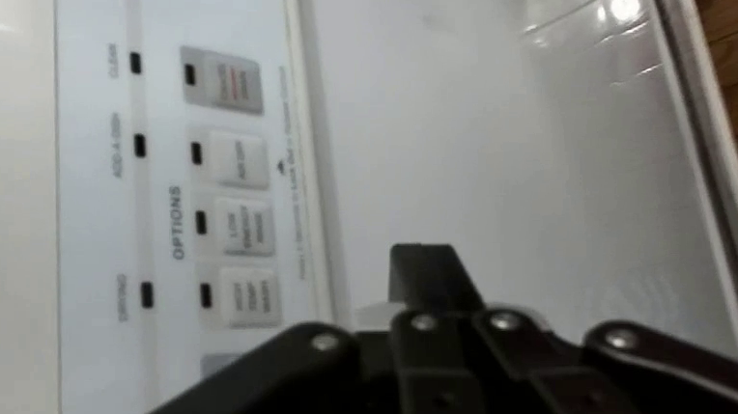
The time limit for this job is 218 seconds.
Prompt: What's the depth of the high temp button @ (x=251, y=296) in this frame? Roughly is fine.
Response: About 7 inches

Prompt: checking depth order, the spot at pixel (x=675, y=229) or the spot at pixel (x=229, y=294) nearer the camera?
Response: The spot at pixel (x=229, y=294)

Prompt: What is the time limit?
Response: The time limit is 218 seconds.

Prompt: Which of these two is further from the camera: the spot at pixel (x=74, y=152), the air dry button @ (x=240, y=158)?
Response: The air dry button @ (x=240, y=158)

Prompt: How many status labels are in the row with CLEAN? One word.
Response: Three

Prompt: What depth would a depth sensor at the camera report for the low energy button @ (x=245, y=226)? Roughly is fine.
Response: About 7 inches

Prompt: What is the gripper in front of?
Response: A dishwasher's control panel

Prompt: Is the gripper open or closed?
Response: It looks closed

